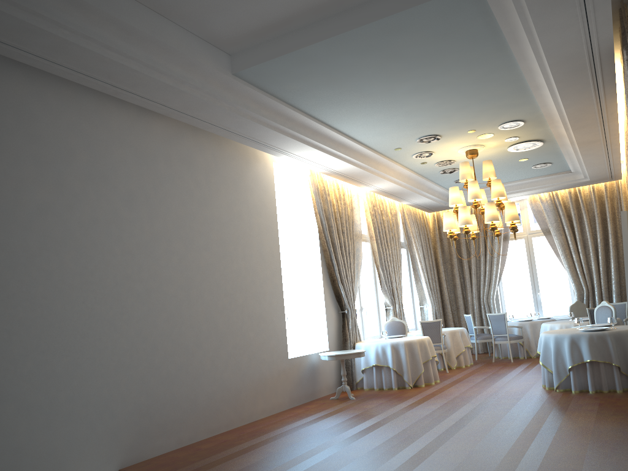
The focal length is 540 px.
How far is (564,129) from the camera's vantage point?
31.0ft

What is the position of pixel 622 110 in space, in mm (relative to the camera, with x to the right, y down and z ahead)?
(5364, -2168, 9447)

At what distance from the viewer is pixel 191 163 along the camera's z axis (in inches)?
293

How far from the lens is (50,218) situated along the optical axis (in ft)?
18.0

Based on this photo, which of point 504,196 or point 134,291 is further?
point 504,196

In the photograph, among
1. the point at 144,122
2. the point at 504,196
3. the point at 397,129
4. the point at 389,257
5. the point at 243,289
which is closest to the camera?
the point at 144,122

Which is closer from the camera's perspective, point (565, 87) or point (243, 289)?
point (565, 87)

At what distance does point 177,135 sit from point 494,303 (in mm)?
10368

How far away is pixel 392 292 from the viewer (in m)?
12.5

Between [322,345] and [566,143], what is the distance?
6.06 metres

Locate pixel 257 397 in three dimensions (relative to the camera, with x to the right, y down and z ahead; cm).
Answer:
(-82, 237, 795)

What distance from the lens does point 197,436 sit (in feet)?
22.3

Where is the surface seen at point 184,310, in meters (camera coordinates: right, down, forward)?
(-1.65, 0.95, 6.91)

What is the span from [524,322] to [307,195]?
20.5ft

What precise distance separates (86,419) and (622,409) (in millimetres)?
6034

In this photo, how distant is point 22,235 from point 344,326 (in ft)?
21.1

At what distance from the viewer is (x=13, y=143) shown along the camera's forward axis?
5.24 meters

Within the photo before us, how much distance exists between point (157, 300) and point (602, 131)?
7705 millimetres

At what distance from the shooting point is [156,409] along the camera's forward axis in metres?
6.28

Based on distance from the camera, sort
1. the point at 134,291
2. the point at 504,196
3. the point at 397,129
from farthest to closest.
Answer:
the point at 504,196 > the point at 397,129 > the point at 134,291

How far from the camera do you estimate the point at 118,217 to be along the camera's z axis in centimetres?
621

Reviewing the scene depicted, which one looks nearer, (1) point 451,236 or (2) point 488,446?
(2) point 488,446

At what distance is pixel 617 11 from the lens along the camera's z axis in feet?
20.5
